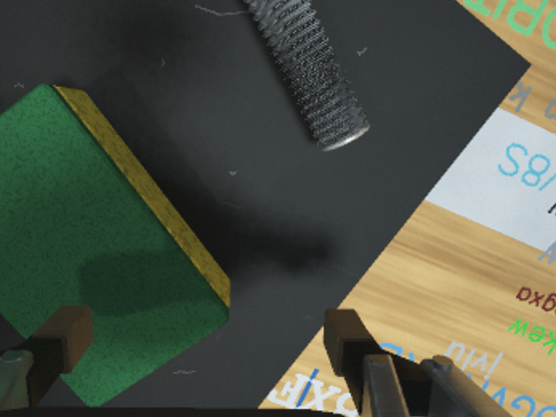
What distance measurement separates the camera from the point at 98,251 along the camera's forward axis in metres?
0.135

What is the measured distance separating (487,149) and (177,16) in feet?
0.441

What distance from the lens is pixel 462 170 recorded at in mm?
180

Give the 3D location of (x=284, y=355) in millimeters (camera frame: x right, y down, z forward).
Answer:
(2, 66, 188)

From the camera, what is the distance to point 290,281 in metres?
0.180

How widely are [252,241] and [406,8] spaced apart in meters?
0.107

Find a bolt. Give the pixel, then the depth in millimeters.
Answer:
[286, 23], 137 millimeters

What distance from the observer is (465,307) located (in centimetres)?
19.4

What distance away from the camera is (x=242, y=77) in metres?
0.160

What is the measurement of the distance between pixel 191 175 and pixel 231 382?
96 millimetres

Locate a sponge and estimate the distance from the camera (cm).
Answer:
(72, 238), 13.3 cm

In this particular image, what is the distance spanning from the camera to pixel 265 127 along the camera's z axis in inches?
6.48

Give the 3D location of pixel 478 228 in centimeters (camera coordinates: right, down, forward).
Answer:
(8.5, 0.9, 18.6)

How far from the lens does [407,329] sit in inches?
7.62

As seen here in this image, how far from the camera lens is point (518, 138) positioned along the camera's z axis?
7.04 inches
